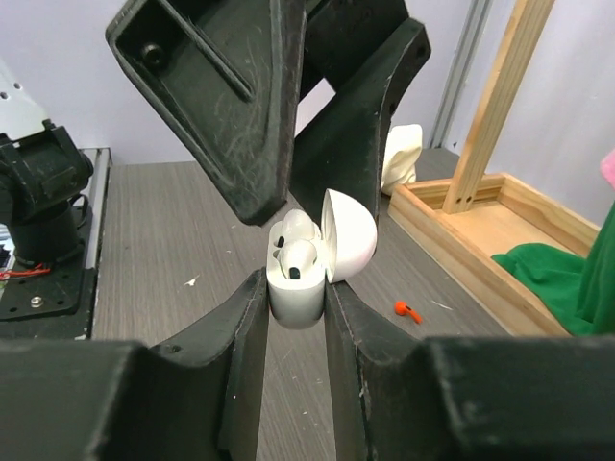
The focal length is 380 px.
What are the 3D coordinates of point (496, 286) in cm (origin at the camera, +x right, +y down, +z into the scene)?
(21.8, 5.8, 42.1)

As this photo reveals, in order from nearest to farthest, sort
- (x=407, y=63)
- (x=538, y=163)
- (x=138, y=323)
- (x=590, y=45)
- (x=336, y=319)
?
1. (x=336, y=319)
2. (x=407, y=63)
3. (x=138, y=323)
4. (x=590, y=45)
5. (x=538, y=163)

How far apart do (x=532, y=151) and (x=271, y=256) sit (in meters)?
0.730

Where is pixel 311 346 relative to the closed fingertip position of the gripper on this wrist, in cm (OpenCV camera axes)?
(1.2, 9.3, 22.7)

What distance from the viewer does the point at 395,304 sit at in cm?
42.6

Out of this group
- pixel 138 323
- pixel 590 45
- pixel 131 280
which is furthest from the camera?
pixel 590 45

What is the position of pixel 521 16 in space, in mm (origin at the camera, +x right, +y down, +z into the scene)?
(261, -260, 445)

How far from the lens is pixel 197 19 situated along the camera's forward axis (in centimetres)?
12.5

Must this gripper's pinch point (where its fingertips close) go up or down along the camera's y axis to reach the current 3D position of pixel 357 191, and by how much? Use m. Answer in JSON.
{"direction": "up", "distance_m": 0.037}

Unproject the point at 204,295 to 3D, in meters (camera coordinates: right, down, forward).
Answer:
(-0.109, 0.067, 0.418)

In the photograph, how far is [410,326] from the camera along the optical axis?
0.411 meters

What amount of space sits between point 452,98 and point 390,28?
0.761 metres

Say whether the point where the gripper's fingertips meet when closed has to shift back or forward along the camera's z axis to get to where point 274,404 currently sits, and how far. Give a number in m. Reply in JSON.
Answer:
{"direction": "forward", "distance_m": 0.173}

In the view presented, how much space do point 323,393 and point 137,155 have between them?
573mm

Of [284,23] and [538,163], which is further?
[538,163]

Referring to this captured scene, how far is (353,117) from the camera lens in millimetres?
176

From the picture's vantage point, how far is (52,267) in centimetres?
41.1

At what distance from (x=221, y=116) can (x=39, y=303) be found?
0.366 meters

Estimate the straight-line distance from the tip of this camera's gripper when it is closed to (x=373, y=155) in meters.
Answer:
0.064

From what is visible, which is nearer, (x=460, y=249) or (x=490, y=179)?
(x=460, y=249)

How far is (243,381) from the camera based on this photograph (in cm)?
8.4

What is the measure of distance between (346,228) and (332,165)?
0.177 ft

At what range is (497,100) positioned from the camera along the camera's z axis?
0.506 m

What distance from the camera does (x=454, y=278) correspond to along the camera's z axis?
48.3cm

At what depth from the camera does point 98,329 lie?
365 millimetres

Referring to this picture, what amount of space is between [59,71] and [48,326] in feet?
1.438
